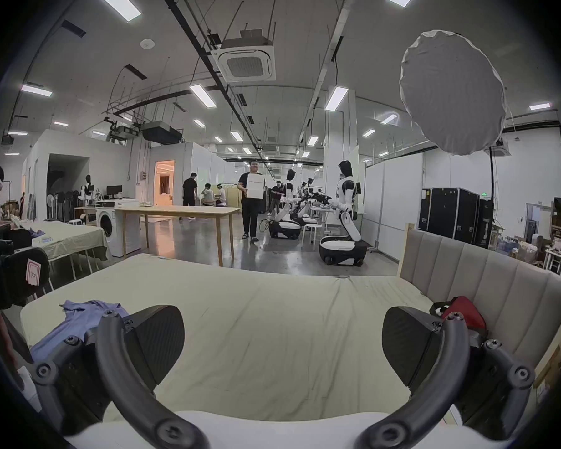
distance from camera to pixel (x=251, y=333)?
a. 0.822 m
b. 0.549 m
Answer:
b
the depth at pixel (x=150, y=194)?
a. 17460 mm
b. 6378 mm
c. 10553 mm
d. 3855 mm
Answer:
b
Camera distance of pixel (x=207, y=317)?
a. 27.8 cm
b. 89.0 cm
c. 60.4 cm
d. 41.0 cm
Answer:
c
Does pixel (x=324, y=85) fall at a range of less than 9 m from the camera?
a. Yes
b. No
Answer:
a
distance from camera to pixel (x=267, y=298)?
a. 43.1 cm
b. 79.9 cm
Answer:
b
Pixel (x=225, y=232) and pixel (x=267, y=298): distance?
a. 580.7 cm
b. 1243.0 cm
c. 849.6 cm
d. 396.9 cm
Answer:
d
